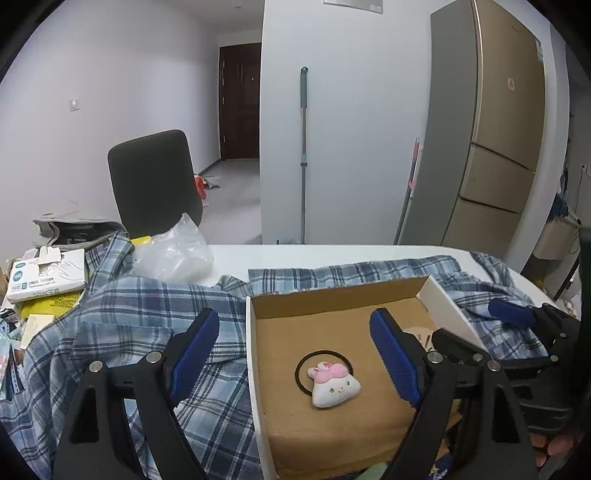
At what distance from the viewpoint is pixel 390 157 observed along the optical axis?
45.67 inches

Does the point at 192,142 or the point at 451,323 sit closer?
the point at 451,323

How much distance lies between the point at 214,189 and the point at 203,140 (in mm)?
1015

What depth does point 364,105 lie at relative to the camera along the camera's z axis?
100.5 centimetres

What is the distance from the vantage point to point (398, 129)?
1060 mm

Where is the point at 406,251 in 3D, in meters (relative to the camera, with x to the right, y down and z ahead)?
(0.210, 0.004, 0.394)

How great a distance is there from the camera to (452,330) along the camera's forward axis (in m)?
0.222

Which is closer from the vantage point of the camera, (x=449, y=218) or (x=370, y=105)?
(x=449, y=218)

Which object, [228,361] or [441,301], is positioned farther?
[441,301]

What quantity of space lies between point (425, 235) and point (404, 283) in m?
1.032

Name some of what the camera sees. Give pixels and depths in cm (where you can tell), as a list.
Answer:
- dark chair [153, 185]: 75.4 cm
- blue plaid cloth [129, 325]: 17.4 cm
- open cardboard box [332, 294]: 25.2 cm
- white table [332, 255]: 37.3 cm
- white plush bunny [334, 385]: 16.7 cm
- clear plastic bag [174, 255]

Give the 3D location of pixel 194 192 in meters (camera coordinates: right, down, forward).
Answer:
(-0.466, -0.263, 0.953)

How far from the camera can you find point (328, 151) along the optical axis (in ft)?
3.850

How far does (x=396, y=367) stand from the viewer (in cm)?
8.0

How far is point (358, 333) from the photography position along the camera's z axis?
24.3 cm

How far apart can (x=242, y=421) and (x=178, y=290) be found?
15.3 centimetres

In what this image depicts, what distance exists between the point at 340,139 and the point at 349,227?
0.569 metres

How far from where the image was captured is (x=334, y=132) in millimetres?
1110
